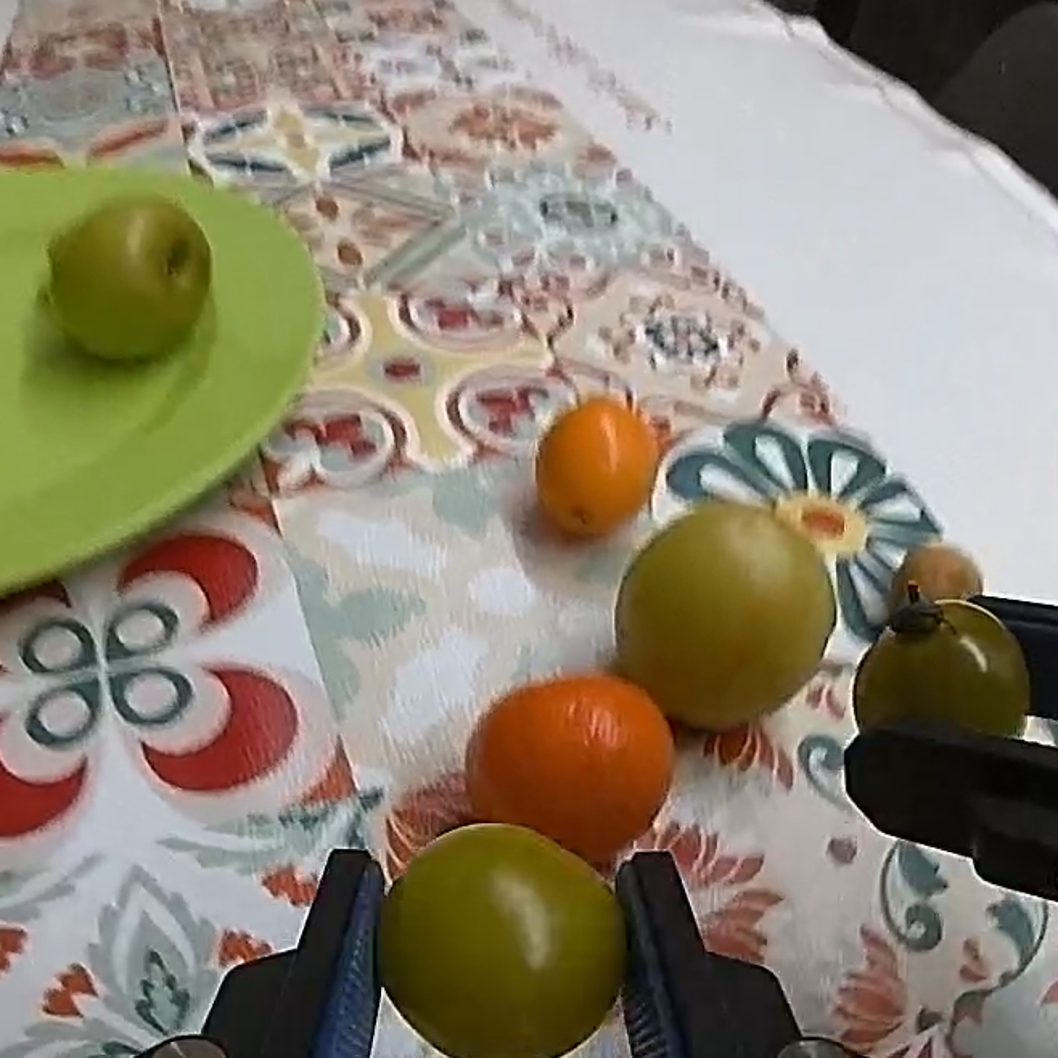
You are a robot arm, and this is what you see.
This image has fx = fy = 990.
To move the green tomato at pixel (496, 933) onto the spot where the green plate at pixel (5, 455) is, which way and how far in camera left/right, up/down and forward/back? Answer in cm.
13.7 cm to the left, 8.2 cm up and 14.2 cm forward
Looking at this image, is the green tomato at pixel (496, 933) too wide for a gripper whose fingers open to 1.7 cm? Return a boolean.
true
